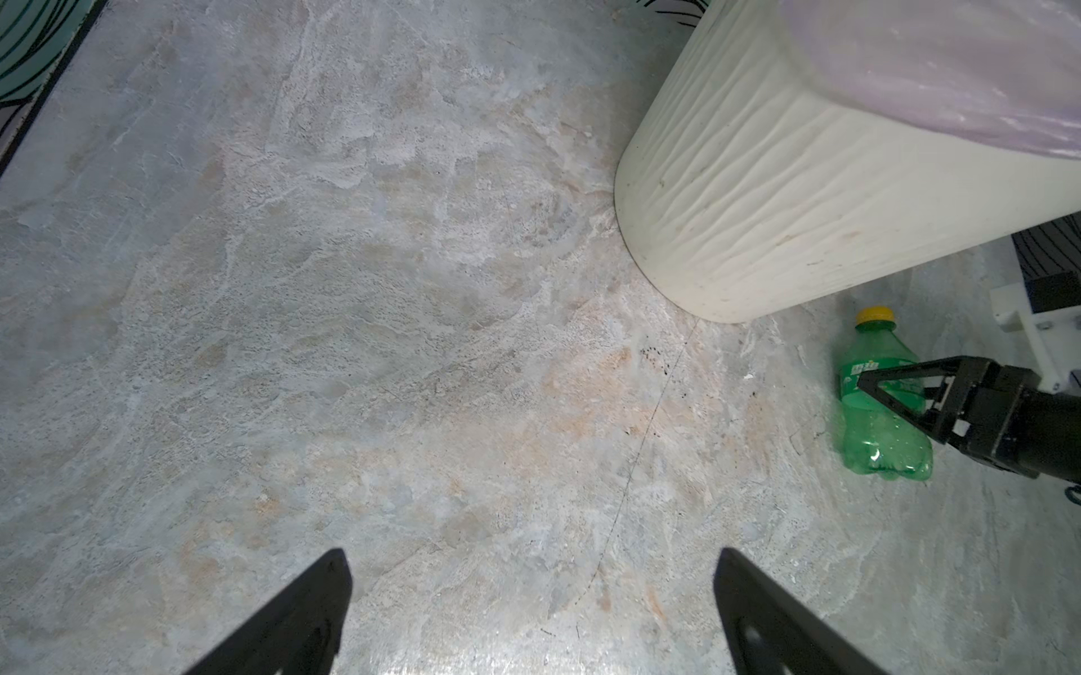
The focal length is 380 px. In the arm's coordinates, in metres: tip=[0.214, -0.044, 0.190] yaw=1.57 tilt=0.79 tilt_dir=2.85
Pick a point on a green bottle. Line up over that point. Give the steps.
Green bottle: pixel (887, 448)
Going straight down, the gripper lands at: (455, 500)
Gap right in the picture: about 0.389 m
Gap up in the picture: about 0.032 m
Picture right, in the arm's axes = (cos(yaw), sin(yaw)) = (cos(1.57), sin(1.57)) = (0.001, 1.000)
Picture up, in the arm's axes = (-sin(yaw), cos(yaw)) = (-1.000, 0.001)
Move = gap right * picture right + gap up * picture up = 0.389 * (0.001, 1.000) + 0.032 * (-1.000, 0.001) = (-0.032, 0.389) m
Target = tip + move = (0.214, -0.044) + (-0.032, 0.389) = (0.182, 0.345) m
Length of the move = sqrt((-0.032)^2 + 0.389^2) = 0.390 m
Lined up before the move (within 0.02 m)? 0.390 >= 0.02, so no
